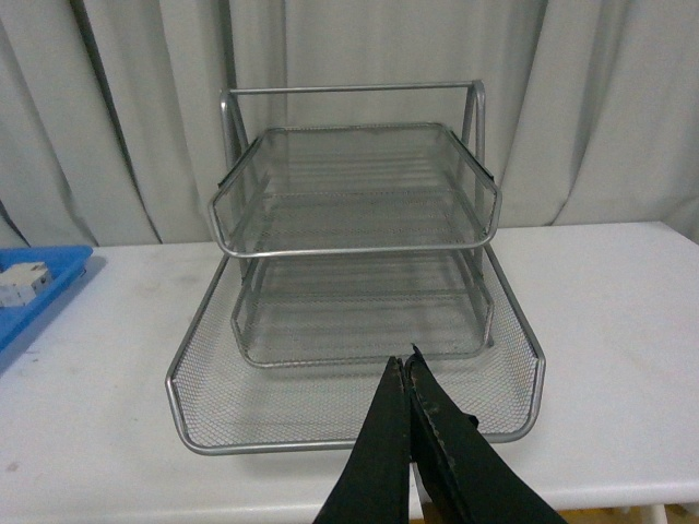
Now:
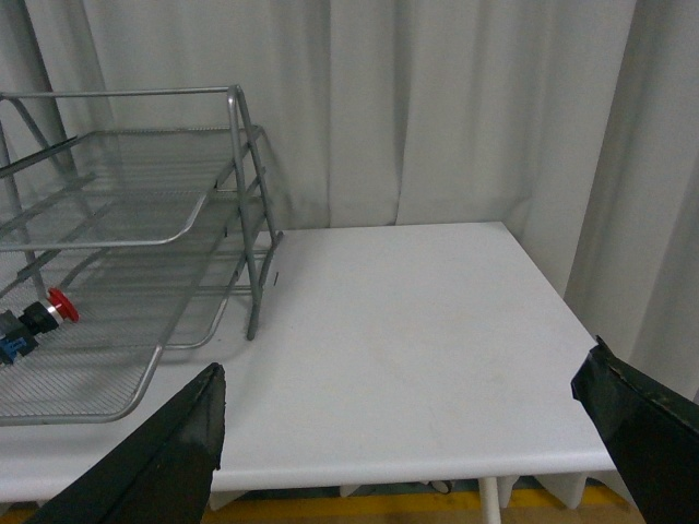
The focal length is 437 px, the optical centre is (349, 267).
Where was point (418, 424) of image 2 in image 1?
hidden
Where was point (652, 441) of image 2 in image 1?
on the gripper
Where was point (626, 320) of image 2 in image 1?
hidden
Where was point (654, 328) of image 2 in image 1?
hidden
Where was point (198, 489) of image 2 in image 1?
on the gripper
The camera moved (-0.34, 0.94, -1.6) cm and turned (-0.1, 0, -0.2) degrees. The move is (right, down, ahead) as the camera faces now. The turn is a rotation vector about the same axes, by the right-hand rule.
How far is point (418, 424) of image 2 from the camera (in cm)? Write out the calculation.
Same point in image 1: hidden, so can't triangulate
Depth ≈ 41.0 cm
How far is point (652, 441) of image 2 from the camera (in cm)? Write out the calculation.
Same point in image 1: it moves with the camera, so can't triangulate
Depth ≈ 7.8 cm
